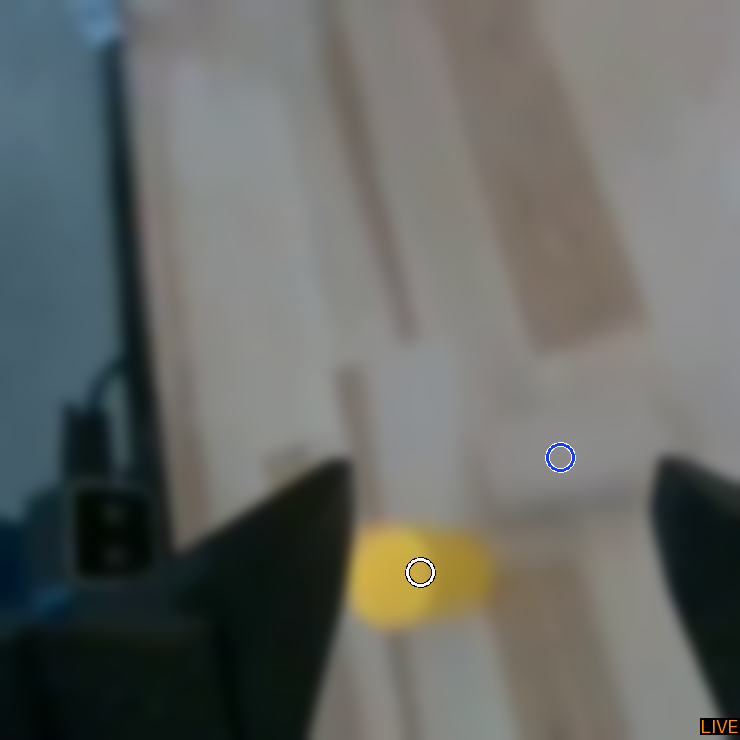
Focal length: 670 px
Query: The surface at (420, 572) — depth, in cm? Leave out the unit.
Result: 20
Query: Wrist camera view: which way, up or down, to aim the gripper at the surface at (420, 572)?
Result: down
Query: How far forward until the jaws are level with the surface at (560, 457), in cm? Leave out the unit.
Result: 13
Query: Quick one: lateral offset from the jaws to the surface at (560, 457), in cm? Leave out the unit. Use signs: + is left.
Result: -3
